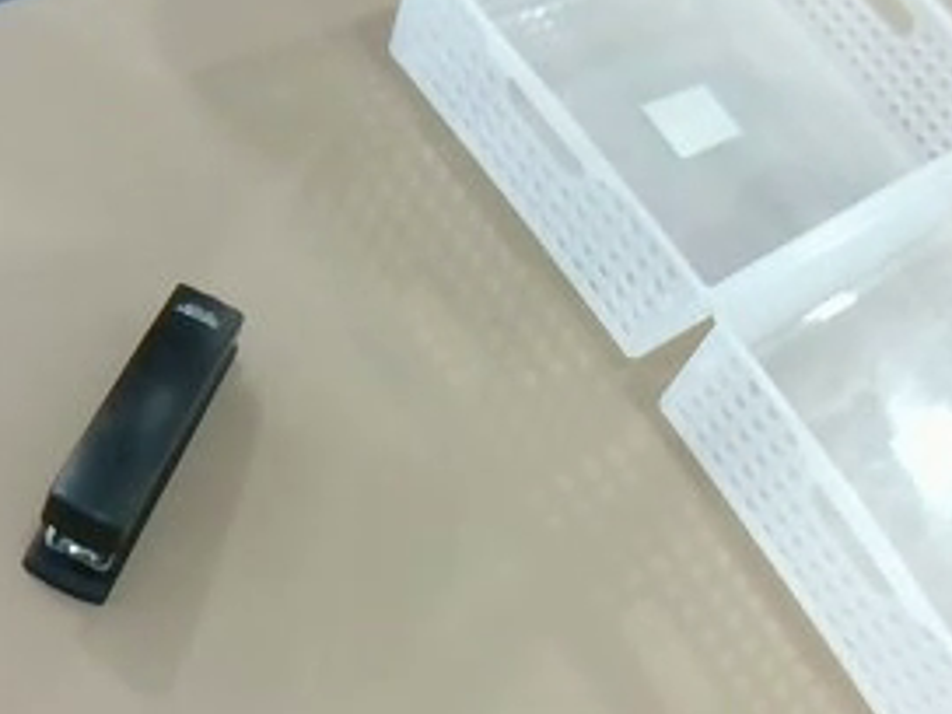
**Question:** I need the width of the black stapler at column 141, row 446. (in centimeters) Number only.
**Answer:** 3.2

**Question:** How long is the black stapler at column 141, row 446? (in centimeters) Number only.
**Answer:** 11.9

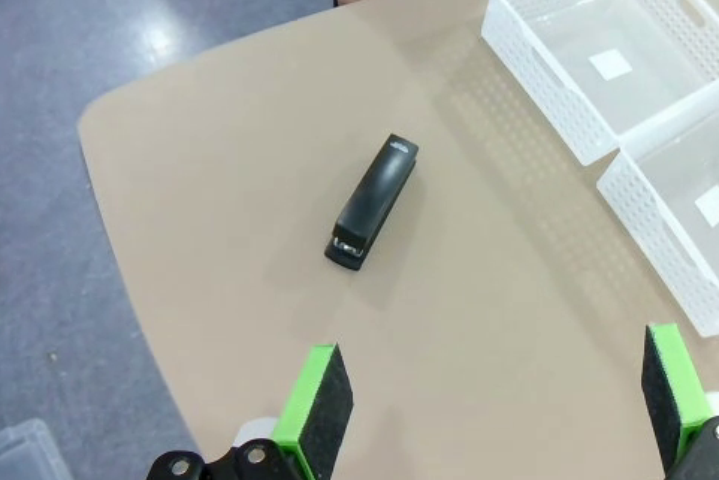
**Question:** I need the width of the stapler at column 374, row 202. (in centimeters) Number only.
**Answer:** 3.4

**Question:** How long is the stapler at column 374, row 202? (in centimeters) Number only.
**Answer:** 12.0

